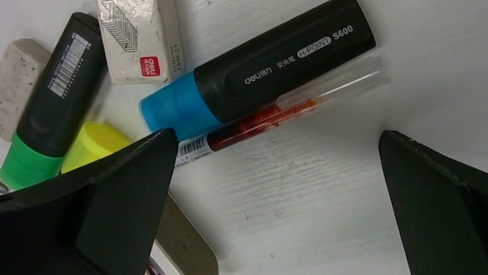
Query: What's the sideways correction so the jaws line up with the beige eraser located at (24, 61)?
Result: For the fingers to line up with the beige eraser located at (24, 61), the hand should shift 12.2 cm left.
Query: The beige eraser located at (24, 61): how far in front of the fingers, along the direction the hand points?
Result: Depth-wise, along the approach, the beige eraser located at (24, 61) lies in front of the fingers by 3.5 cm.
